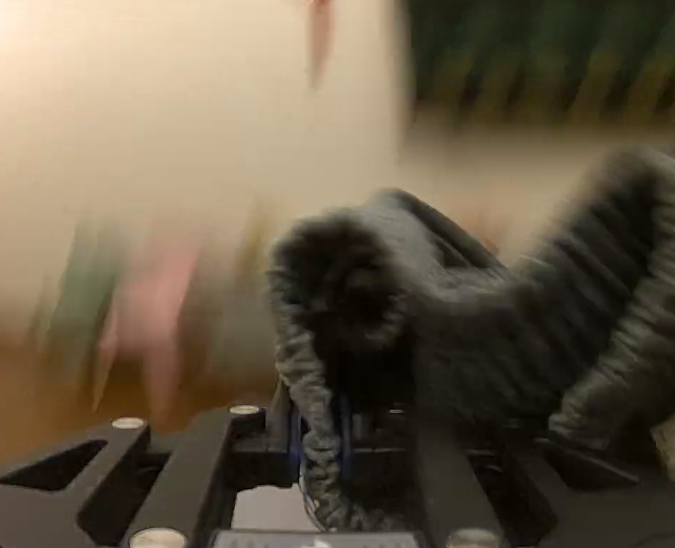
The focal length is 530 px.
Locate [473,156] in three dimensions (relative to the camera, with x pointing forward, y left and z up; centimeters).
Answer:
(170.9, -45.8, 39.2)

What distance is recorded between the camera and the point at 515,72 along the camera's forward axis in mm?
1513

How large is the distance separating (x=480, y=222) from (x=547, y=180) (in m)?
0.27

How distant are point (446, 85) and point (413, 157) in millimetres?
284

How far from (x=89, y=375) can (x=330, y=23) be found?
171.3cm

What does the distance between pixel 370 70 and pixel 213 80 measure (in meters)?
0.62

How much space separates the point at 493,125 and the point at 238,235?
3.384 ft

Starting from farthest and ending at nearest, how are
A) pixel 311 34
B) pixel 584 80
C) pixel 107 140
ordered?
1. pixel 107 140
2. pixel 311 34
3. pixel 584 80

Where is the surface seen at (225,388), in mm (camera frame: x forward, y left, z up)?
(1891, 409, -423)

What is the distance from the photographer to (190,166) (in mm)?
2025

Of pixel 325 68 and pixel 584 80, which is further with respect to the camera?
pixel 325 68

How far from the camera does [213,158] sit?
6.521ft

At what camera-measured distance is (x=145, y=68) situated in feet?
6.53

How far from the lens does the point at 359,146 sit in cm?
181.7

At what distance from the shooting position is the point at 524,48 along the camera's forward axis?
1483 mm

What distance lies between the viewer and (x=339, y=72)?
1.78 metres

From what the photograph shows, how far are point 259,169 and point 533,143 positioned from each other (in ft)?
3.24

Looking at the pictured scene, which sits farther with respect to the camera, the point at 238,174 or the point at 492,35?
the point at 238,174

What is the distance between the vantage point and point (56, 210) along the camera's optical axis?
2.26 metres

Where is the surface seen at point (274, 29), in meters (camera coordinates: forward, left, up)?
(1.814, 0.229, 0.906)

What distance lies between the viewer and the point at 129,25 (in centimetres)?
196.7

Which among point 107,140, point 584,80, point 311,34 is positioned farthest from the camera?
point 107,140
